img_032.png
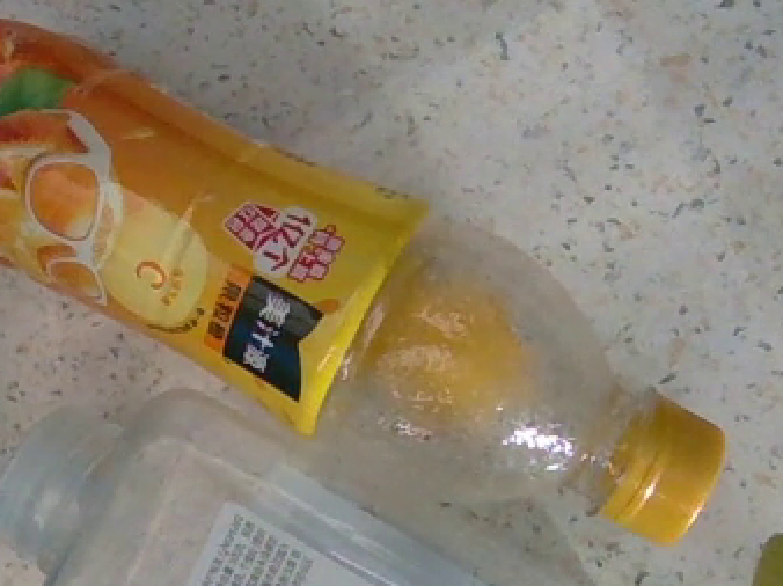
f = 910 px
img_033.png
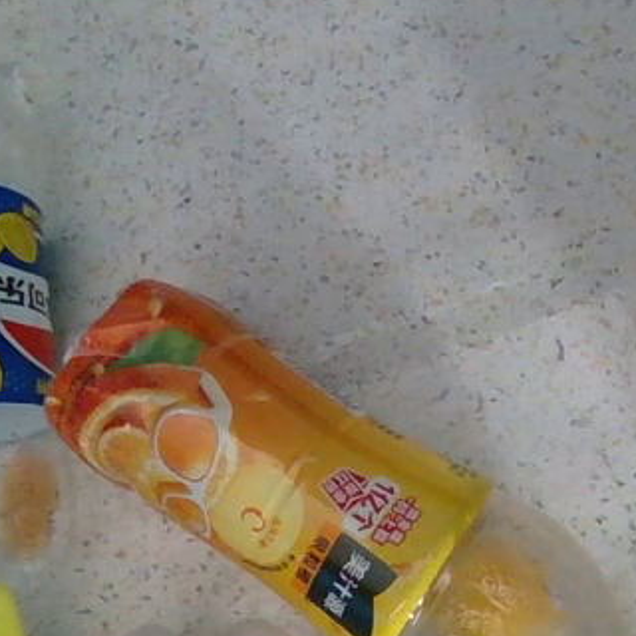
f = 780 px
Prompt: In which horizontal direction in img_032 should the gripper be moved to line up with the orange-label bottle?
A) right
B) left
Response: B)

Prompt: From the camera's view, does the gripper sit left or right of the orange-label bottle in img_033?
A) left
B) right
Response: B)

